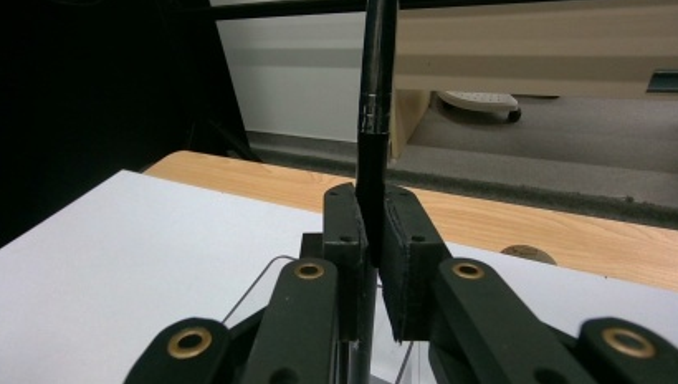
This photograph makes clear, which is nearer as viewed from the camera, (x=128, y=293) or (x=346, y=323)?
(x=346, y=323)

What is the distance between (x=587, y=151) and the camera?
144.9 cm

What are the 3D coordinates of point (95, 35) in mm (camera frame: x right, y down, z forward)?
(-823, -528, 1195)

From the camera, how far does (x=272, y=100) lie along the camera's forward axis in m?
1.61

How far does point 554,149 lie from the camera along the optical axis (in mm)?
1486

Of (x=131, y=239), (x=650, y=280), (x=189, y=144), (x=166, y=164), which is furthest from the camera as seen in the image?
(x=189, y=144)

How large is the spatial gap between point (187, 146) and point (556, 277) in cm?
156.5

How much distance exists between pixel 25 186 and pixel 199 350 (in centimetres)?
139.7

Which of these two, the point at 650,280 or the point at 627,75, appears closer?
the point at 650,280

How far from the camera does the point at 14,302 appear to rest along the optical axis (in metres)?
0.35

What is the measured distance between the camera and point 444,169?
1477 millimetres

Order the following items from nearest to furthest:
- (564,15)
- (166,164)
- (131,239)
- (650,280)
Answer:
1. (650,280)
2. (131,239)
3. (166,164)
4. (564,15)

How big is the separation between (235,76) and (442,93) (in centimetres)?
102.0

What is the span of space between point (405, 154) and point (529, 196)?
1.746ft

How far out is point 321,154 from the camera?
1.65m

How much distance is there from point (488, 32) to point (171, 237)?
1.17m

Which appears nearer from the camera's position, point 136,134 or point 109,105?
point 109,105

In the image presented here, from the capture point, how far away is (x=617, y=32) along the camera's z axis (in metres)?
1.03

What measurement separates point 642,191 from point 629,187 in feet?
0.12

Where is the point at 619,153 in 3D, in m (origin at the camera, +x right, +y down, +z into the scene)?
(1.099, -0.152, 1.410)

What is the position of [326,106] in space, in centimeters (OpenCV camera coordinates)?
(-5.2, -36.2, 152.8)

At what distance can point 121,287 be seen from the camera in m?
0.34

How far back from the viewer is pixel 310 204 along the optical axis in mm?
436
